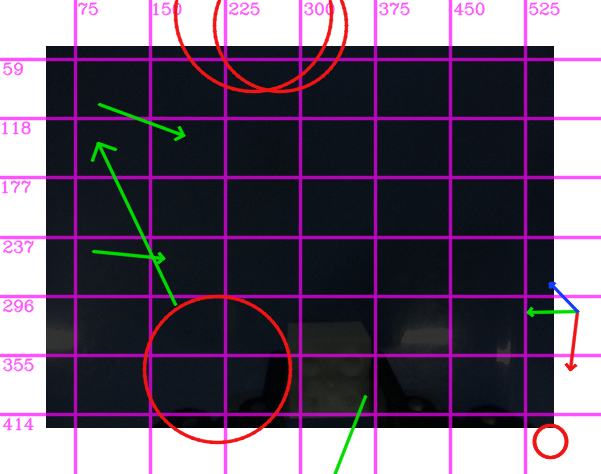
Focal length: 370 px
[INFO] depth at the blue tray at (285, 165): 16.6 centimetres
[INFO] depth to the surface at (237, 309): 17.2 centimetres
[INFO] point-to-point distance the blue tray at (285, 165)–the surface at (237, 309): 7.0 centimetres
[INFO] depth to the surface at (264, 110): 16.4 centimetres
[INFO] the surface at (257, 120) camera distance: 16.5 centimetres
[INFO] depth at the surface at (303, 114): 16.4 centimetres
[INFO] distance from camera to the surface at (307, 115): 16.4 centimetres
